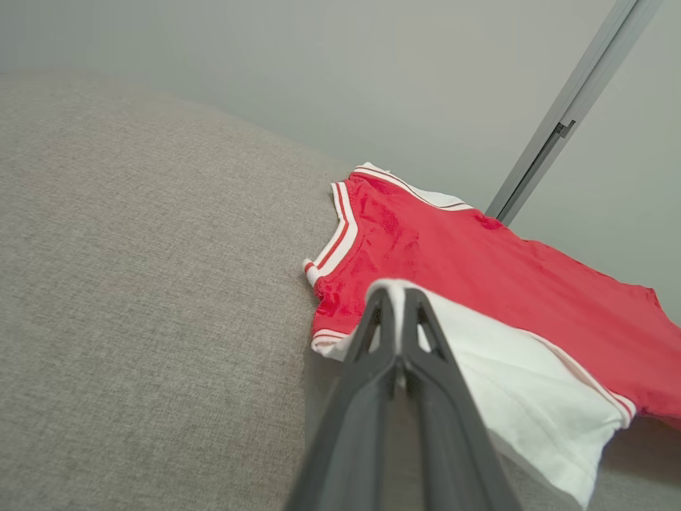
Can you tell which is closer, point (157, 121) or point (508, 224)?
point (157, 121)

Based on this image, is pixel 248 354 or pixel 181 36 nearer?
pixel 248 354

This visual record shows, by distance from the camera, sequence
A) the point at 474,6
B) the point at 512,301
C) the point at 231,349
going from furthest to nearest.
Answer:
the point at 474,6 > the point at 512,301 > the point at 231,349

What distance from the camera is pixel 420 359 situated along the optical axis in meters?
0.077

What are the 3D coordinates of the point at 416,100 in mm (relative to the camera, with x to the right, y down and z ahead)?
(138, -282, 712)

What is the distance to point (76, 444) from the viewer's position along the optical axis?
0.163 metres

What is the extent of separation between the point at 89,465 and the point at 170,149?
25.8 cm

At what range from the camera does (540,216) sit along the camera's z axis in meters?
0.794

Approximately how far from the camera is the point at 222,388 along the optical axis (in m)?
0.194

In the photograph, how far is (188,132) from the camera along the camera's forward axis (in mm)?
394

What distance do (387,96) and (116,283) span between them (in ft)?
2.014

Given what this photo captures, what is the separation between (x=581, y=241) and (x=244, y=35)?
2.555 feet

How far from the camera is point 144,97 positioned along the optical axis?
17.21 inches

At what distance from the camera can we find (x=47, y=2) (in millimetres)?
728

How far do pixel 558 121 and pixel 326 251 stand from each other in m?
0.629

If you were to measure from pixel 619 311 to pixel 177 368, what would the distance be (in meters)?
0.407

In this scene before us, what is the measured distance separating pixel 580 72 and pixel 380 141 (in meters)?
0.379

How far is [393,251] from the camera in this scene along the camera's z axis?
31.9 centimetres

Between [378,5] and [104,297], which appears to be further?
[378,5]

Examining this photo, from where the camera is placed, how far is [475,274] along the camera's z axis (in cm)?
32.7

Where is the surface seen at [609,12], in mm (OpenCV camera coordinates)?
(439, -403, 585)

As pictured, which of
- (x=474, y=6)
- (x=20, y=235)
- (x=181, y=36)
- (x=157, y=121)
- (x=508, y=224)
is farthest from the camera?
(x=508, y=224)

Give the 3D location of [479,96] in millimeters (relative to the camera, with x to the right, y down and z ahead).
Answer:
(251, -288, 690)
